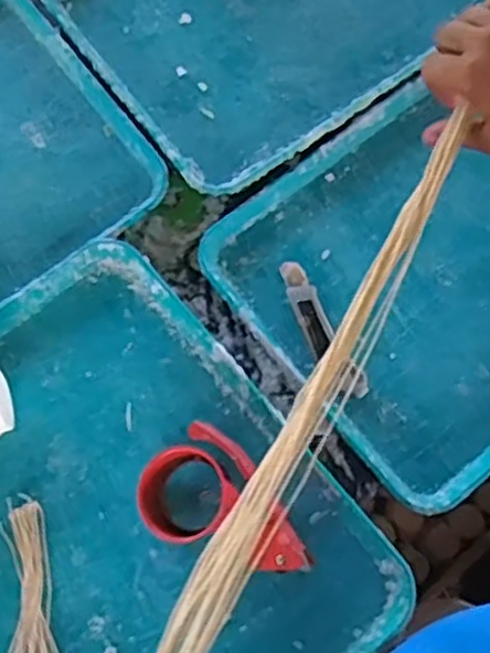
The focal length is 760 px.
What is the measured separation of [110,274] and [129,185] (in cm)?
9.5

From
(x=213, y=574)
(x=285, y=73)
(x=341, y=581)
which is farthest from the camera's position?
(x=285, y=73)

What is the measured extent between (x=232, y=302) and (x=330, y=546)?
0.779 ft

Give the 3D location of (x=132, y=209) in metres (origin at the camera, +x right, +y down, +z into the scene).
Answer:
(-0.109, -0.115, 0.753)

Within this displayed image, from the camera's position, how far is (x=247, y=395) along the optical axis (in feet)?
2.289

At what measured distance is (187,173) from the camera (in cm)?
75.8

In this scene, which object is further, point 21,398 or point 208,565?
point 21,398

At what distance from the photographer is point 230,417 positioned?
2.290 feet

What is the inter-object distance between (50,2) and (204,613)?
65.2 cm

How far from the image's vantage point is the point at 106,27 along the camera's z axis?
825 mm

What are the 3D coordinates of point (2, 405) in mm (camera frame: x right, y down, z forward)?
(-207, 67, 672)

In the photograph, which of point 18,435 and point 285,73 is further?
point 285,73

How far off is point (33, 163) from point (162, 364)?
0.813ft

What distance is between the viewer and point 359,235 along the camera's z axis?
0.750 m

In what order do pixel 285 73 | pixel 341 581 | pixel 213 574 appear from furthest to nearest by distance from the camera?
pixel 285 73, pixel 341 581, pixel 213 574

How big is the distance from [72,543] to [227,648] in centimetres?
15.8

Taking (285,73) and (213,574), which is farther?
(285,73)

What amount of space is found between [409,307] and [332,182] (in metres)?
0.151

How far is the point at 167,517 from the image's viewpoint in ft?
2.188

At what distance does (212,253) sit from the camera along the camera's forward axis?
73.9cm

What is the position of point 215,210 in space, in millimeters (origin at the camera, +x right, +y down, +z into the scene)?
(-29, -117, 764)

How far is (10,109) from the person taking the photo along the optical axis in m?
0.791

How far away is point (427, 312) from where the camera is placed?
0.727 meters
